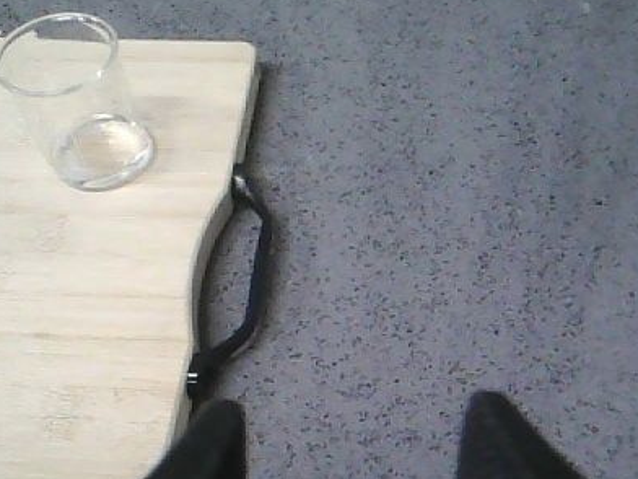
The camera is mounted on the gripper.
What's the camera depth reading for the spot at pixel [7, 225]?
34.7cm

What's the distance from my viewpoint to the black handle near [262, 258]?
33.3cm

I want to know how far the spot at pixel [181, 145] is from the camera.
36.9cm

